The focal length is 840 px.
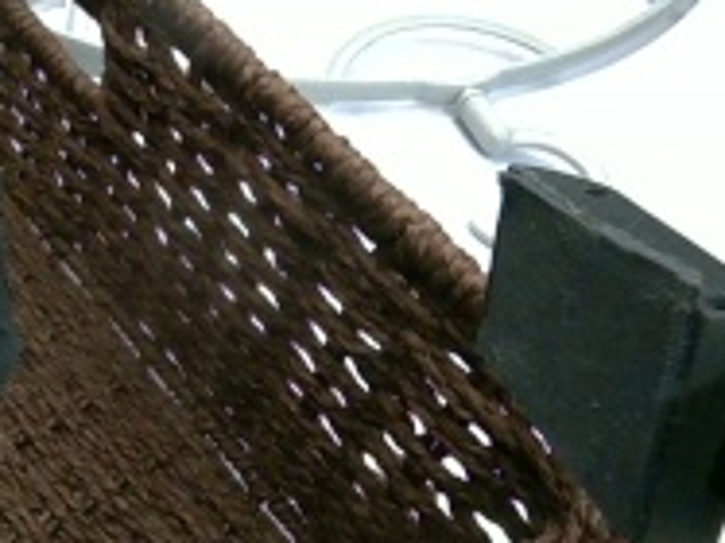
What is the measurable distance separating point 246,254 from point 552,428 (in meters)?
0.099

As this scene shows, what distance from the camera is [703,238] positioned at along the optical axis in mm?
361

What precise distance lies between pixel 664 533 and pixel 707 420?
1.3 cm

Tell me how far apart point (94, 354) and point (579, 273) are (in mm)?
180

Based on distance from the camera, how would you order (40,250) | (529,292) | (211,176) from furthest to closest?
(40,250), (211,176), (529,292)

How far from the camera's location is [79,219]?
24.6 cm

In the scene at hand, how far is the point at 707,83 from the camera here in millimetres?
430

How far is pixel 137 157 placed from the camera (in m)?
0.207

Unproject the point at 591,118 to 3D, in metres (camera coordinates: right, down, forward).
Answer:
(0.095, -0.066, 0.390)

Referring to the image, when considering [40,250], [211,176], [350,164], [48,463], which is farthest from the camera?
[40,250]

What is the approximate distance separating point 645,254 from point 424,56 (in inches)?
12.05

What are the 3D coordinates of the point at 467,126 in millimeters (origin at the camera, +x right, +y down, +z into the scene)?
(40, -59, 358)

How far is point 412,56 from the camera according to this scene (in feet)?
1.253

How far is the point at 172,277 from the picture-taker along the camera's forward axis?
0.221 m

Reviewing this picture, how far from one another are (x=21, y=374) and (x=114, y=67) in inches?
3.76

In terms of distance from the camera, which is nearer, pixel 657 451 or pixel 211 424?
pixel 657 451

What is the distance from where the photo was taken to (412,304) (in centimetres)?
15.6

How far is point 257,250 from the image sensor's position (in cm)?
18.6

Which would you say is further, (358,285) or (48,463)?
(48,463)

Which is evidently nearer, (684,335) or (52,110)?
(684,335)

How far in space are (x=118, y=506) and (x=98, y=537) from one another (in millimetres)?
10

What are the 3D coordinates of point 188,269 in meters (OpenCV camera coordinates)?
(-0.045, -0.001, 0.212)

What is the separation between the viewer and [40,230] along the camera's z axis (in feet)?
0.869
